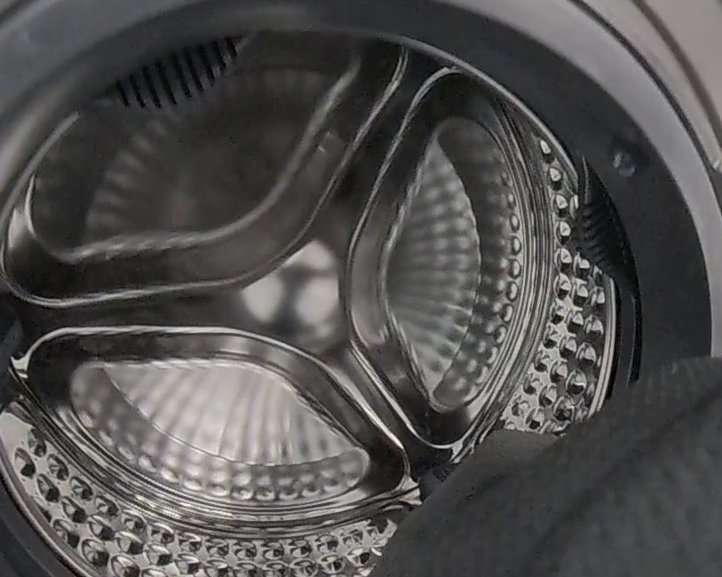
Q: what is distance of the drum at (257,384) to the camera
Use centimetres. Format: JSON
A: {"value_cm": 44.3}
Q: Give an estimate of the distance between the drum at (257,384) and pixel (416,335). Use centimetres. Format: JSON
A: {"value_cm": 16.3}
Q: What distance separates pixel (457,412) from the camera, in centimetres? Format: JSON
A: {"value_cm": 48.5}
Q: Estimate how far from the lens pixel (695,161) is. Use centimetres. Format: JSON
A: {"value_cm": 12.6}
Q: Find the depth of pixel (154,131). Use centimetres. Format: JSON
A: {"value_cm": 39.8}
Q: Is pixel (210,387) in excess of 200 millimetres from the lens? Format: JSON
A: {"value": true}
